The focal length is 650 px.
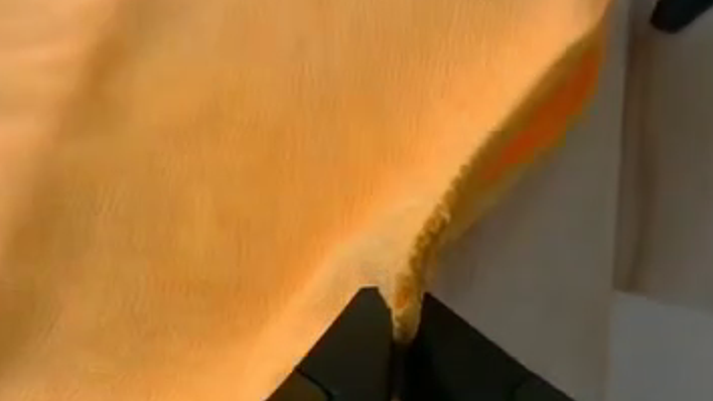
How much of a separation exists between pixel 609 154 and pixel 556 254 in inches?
1.53

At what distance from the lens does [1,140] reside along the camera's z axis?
6.99 inches

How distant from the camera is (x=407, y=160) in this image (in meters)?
0.186

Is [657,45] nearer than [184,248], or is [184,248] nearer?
[184,248]

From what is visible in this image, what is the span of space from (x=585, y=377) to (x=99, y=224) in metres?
0.135

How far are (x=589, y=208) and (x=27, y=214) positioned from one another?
15.7 centimetres

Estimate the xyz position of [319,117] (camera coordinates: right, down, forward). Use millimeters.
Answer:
(-11, -24, 189)

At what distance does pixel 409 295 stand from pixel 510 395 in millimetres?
34

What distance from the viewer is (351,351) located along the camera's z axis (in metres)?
0.079

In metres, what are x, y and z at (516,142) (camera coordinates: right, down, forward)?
(0.047, -0.017, 0.194)

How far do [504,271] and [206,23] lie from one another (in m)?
0.115

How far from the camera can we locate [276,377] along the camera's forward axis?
6.22 inches

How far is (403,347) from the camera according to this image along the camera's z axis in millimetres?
86

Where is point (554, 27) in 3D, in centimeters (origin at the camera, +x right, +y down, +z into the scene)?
(6.2, -5.4, 20.7)

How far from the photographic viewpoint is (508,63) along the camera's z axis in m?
0.200

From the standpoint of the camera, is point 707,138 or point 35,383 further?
point 707,138

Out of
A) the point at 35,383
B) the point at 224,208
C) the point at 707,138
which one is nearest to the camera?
the point at 35,383

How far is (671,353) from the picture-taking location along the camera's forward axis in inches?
7.01

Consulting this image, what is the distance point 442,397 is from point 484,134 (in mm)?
127

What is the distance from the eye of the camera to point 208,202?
0.176 meters

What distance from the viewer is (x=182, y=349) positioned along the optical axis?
160mm

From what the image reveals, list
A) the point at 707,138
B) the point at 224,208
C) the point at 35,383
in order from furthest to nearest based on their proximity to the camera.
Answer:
the point at 707,138 → the point at 224,208 → the point at 35,383
